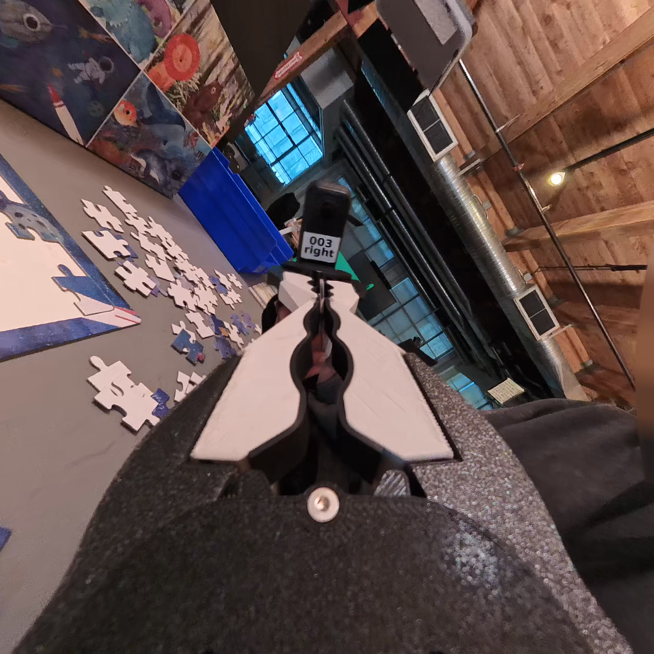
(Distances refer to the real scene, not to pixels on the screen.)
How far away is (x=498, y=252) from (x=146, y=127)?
4122mm

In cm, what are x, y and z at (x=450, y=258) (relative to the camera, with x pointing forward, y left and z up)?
(495.7, -222.4, 123.4)

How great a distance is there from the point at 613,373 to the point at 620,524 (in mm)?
5334

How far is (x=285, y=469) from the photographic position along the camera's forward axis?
7.4 cm

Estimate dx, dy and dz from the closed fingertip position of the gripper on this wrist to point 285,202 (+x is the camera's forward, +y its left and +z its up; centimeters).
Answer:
(311.1, 49.2, 147.1)

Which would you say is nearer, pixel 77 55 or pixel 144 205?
pixel 77 55

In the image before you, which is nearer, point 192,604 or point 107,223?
point 192,604

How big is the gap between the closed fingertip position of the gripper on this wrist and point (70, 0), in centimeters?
35.4

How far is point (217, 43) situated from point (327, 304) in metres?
0.43

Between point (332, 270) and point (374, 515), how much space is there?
0.812ft

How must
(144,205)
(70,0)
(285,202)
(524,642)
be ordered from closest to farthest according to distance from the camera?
(524,642) < (70,0) < (144,205) < (285,202)

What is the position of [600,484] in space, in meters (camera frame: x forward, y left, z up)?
(0.248, -0.247, -0.142)

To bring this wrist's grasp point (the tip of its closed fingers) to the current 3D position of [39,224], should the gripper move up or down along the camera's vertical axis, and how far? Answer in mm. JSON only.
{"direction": "up", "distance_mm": 59}

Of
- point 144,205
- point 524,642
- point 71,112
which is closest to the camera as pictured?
point 524,642

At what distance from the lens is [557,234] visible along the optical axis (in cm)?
298.4

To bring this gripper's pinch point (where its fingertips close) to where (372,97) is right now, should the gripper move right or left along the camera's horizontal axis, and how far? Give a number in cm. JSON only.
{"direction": "right", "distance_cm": 77.8}

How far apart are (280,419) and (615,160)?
12.276 ft

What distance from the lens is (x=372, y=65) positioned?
78.1cm

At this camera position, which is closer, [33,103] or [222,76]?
[33,103]

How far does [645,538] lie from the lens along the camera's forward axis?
0.676 ft

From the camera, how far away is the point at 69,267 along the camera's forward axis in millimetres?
199

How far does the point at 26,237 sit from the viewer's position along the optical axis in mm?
182

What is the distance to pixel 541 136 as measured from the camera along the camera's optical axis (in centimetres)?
280.5

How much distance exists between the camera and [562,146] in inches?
106.30

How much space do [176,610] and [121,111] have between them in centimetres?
46.2

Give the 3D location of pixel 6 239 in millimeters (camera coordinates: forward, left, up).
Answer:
(170, 199, 54)

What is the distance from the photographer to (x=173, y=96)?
0.35 metres
